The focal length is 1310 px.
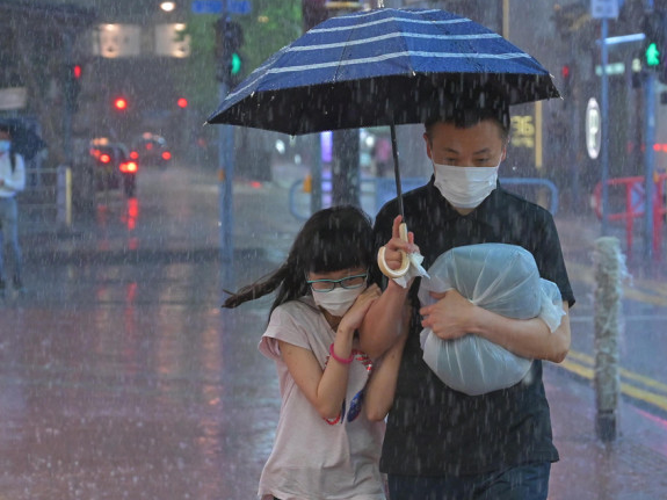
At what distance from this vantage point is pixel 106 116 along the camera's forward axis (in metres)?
67.0

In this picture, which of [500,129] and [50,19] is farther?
[50,19]

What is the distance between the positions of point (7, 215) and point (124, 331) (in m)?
3.47

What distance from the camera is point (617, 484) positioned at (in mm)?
6351

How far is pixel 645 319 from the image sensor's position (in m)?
12.2

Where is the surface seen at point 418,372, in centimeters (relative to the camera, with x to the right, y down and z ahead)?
(21, 31, 331)

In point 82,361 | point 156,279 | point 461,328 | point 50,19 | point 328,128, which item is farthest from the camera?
point 50,19

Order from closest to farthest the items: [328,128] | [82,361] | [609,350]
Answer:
[328,128], [609,350], [82,361]

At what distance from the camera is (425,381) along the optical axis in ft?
10.8

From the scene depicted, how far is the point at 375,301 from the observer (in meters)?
3.29

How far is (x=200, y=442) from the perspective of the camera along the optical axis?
23.6ft

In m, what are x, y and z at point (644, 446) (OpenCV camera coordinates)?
(1.71, 1.08, 7.20)

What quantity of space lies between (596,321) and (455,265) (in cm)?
412

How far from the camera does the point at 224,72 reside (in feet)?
54.3

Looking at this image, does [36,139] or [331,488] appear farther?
[36,139]

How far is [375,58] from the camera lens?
10.9ft

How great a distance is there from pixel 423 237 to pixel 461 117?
319 mm

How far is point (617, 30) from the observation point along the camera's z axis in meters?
33.8

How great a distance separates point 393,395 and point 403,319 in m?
0.20

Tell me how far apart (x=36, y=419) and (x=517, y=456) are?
5023 millimetres

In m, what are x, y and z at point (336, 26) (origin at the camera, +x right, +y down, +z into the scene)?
(0.01, -0.62, 3.62)

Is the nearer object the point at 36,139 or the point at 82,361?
the point at 82,361

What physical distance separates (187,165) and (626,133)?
3004cm
